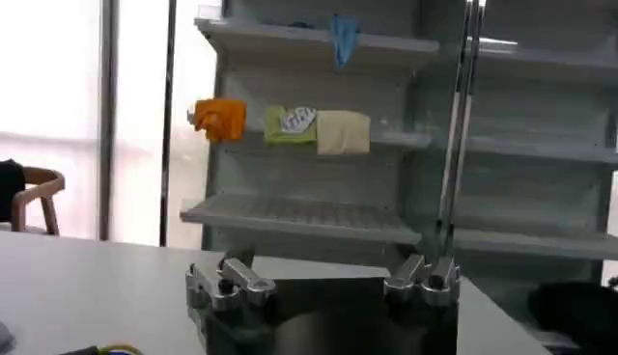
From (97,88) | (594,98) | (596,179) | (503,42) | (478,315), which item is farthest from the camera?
(97,88)

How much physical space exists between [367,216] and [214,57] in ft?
3.708

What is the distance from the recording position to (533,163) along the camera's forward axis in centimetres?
143.0

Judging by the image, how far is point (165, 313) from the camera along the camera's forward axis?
16.45 inches

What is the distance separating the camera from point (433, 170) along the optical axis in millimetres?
1159

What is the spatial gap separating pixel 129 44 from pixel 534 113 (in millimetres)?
2017

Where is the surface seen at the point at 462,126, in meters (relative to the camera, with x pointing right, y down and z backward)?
(0.478, -0.182, -1.020)

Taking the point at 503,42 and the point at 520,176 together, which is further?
the point at 520,176

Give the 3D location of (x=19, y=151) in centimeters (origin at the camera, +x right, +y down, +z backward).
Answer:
(-171.0, -18.4, -184.6)

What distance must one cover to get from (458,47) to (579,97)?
69.4 cm

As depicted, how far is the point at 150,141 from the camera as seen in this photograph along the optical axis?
177.5 cm

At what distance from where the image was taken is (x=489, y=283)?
1471mm

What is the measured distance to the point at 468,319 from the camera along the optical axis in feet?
1.565

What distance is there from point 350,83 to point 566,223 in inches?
47.51

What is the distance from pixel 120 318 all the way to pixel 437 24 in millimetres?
1343

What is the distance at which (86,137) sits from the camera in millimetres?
1814

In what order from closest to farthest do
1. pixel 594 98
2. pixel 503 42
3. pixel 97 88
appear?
1. pixel 503 42
2. pixel 594 98
3. pixel 97 88

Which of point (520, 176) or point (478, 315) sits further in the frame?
point (520, 176)

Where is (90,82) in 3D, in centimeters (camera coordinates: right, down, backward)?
(-124.9, -56.7, -177.5)

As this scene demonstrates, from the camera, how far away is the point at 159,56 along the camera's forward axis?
5.633 feet

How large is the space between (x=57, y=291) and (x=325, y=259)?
3.966 feet

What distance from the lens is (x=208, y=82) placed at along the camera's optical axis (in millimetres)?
1691

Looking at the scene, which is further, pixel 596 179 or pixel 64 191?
pixel 64 191
